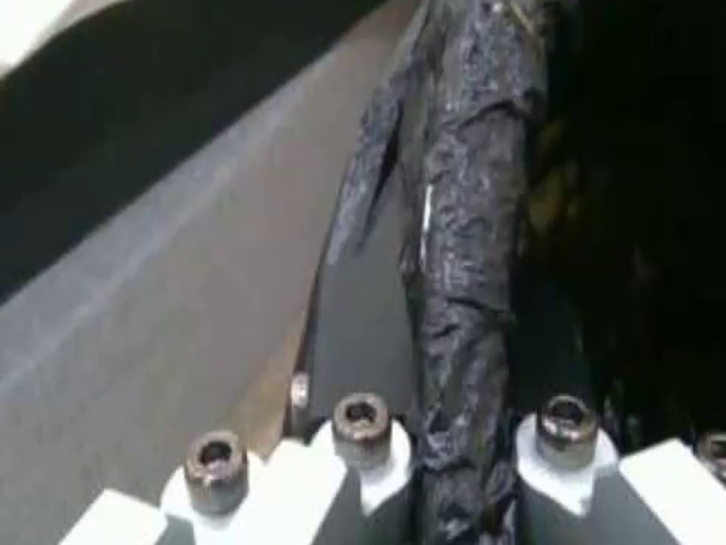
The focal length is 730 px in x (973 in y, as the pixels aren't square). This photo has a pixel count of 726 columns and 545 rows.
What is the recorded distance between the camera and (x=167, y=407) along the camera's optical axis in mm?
516

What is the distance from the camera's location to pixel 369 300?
0.107 metres

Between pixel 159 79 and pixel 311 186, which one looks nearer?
pixel 159 79

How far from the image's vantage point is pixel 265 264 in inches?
23.15

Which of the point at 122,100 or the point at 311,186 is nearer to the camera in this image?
the point at 122,100

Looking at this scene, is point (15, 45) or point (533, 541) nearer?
point (533, 541)

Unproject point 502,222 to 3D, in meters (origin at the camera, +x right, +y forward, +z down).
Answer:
(0.019, 0.098, -0.005)

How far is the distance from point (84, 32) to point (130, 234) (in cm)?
11.1

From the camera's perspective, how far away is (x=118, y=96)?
0.419 m

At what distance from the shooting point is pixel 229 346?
1.864ft

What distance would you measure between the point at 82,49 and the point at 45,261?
9.7 centimetres

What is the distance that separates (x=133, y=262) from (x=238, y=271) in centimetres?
11.0

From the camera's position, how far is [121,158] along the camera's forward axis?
0.441 m

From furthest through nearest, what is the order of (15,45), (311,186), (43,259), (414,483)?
(311,186) → (43,259) → (15,45) → (414,483)

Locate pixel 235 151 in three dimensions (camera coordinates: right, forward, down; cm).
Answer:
(-9.2, 52.4, -6.6)

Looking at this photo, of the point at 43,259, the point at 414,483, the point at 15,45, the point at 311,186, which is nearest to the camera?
the point at 414,483

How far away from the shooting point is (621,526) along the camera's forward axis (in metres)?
0.080

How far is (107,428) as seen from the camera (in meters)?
0.470

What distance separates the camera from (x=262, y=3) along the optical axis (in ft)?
1.638

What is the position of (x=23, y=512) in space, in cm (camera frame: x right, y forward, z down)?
(-19.9, 42.7, 10.5)

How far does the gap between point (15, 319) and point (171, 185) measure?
0.121 meters

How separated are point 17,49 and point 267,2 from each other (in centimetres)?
21.7

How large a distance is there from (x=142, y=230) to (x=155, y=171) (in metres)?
0.030
